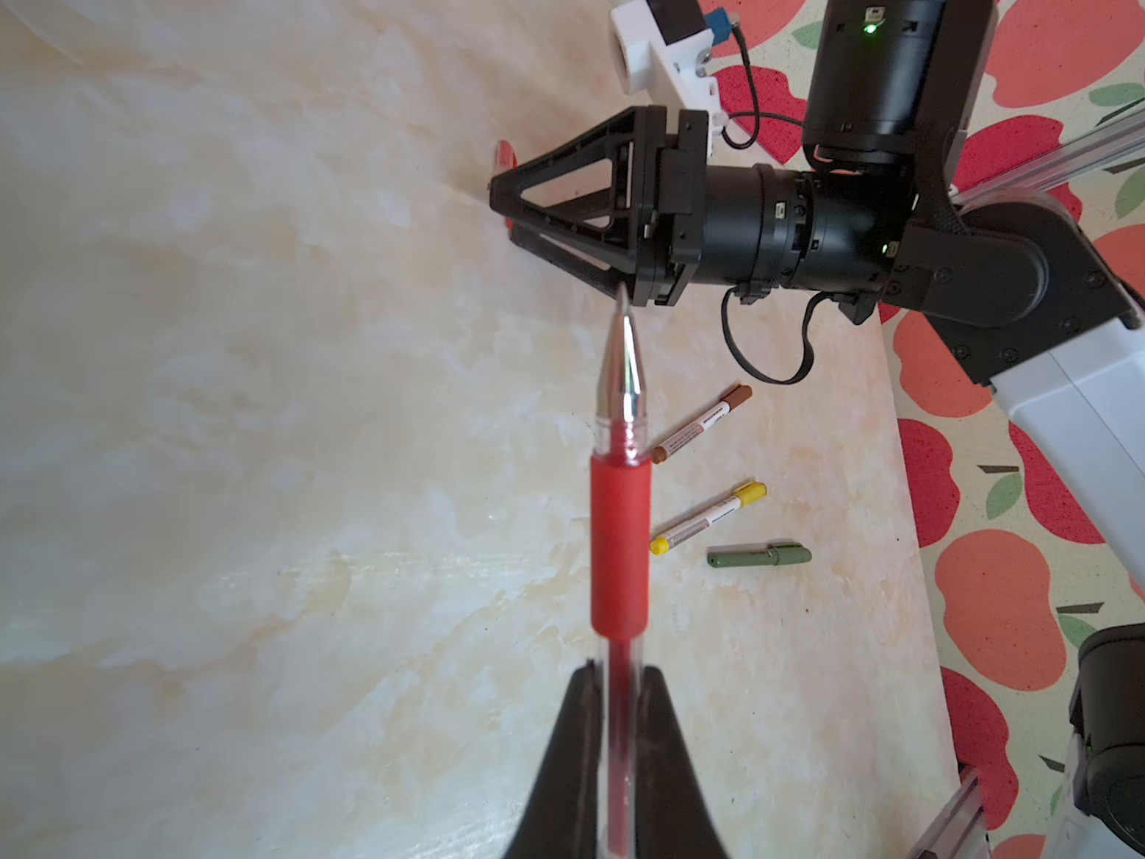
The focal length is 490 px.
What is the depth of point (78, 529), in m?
0.156
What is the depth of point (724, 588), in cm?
37.2
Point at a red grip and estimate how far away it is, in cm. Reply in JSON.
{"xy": [616, 483], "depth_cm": 8.0}
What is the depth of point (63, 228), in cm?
16.7
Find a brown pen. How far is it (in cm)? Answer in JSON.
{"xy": [738, 394], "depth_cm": 42.6}
